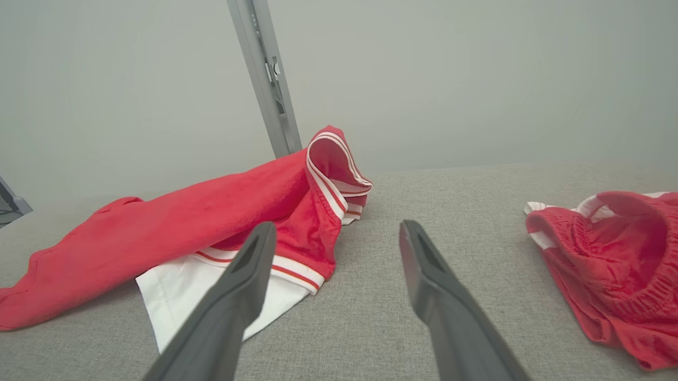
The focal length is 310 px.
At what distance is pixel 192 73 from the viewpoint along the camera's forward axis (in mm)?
665

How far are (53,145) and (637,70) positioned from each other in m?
1.39

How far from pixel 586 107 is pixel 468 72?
238 mm

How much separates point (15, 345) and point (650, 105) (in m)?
0.98

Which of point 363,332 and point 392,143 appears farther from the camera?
point 392,143

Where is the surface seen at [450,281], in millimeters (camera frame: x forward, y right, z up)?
(83, 29, -24)

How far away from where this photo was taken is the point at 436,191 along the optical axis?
37.4 centimetres

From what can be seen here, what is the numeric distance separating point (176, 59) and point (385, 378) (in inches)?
28.32

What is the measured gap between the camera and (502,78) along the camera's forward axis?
0.58 m

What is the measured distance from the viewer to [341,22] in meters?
0.58

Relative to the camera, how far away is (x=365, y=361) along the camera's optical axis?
0.675 ft

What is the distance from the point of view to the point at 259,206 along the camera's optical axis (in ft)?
0.96

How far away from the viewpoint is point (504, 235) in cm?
28.6

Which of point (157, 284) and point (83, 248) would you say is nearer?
point (157, 284)

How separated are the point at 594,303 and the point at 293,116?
2.027 ft

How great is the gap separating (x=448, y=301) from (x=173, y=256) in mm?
270

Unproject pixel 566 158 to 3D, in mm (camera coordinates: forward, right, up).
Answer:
(643, 474, 66)

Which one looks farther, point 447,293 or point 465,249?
point 465,249

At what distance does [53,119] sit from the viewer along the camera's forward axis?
0.78 meters

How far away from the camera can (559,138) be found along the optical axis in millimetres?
627

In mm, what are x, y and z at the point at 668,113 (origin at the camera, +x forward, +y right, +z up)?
(563, 627, 146)

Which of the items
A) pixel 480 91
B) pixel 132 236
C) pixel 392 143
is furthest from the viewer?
pixel 392 143

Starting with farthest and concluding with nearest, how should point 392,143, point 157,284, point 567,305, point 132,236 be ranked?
point 392,143, point 132,236, point 157,284, point 567,305
